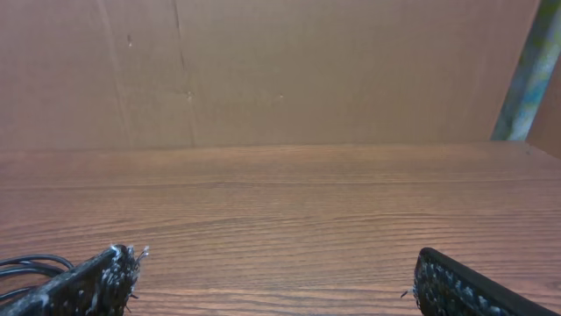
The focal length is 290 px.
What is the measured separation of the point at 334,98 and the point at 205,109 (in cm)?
27.3

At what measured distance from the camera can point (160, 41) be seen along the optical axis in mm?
549

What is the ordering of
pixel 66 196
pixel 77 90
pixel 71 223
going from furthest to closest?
pixel 77 90 > pixel 66 196 > pixel 71 223

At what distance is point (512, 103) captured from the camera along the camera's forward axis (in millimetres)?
601

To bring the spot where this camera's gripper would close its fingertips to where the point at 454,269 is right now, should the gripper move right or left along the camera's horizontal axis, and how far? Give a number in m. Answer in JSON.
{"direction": "right", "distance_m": 0.048}

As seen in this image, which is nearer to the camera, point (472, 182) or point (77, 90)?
point (472, 182)

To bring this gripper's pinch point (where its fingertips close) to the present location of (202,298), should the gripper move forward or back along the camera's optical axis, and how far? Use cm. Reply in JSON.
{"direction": "forward", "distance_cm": 19.6}

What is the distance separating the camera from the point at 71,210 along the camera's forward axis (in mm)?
433

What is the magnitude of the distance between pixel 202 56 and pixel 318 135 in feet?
0.958

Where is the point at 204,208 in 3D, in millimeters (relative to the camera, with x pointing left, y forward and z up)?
(111, 432, -79)

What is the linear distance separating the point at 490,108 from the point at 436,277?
2.232ft

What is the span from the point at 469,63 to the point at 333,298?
0.542 meters

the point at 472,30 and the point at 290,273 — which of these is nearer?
the point at 290,273

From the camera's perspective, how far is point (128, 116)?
61.2 cm

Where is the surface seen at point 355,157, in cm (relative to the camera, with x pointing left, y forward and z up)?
(-15.7, 57.7, -0.2)

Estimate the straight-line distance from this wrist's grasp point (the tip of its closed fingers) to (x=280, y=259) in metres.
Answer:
0.258

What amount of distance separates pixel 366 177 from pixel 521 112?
1.338 feet

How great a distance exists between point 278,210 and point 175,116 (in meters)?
0.334

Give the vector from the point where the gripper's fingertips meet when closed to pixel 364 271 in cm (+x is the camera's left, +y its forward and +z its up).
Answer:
(-9.7, 22.3, -9.4)

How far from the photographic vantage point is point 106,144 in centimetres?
63.8

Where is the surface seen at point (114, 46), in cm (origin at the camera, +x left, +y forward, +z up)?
(32.0, 55.2, 21.4)

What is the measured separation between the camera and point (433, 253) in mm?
87

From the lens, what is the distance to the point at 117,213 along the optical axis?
0.424m

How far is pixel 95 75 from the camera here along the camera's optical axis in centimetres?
57.5

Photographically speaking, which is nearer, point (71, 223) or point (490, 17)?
point (71, 223)

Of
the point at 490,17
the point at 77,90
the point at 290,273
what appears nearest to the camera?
the point at 290,273

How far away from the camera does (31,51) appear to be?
555 millimetres
